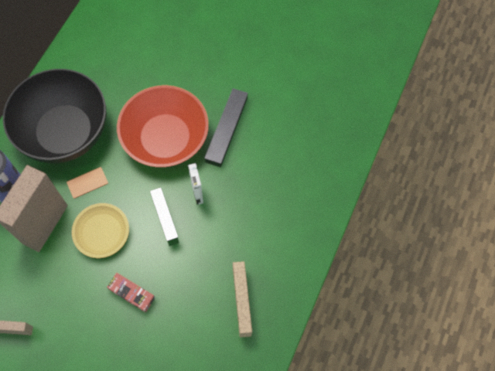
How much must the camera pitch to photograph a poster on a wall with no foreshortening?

approximately 68 degrees

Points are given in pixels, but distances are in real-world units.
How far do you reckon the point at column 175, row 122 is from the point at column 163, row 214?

approximately 18.6 cm

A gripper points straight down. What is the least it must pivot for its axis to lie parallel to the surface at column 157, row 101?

approximately 38 degrees

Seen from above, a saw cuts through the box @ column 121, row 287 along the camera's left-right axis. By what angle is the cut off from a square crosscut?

approximately 63 degrees

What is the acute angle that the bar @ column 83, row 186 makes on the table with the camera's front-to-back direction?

approximately 60 degrees

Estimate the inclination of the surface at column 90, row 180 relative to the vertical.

approximately 90 degrees

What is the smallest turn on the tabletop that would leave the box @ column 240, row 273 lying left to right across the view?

approximately 84 degrees

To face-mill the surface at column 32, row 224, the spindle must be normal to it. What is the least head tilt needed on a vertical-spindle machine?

approximately 90 degrees

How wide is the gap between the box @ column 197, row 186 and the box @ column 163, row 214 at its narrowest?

approximately 4.8 cm

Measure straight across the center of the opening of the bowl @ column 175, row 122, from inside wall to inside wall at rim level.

approximately 14.5 cm

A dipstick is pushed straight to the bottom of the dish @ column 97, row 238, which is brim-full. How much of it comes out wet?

approximately 1.2 cm

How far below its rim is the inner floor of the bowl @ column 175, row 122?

approximately 4.0 cm

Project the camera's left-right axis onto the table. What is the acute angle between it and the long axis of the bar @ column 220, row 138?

approximately 71 degrees

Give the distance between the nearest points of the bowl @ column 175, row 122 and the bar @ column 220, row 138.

approximately 1.9 cm

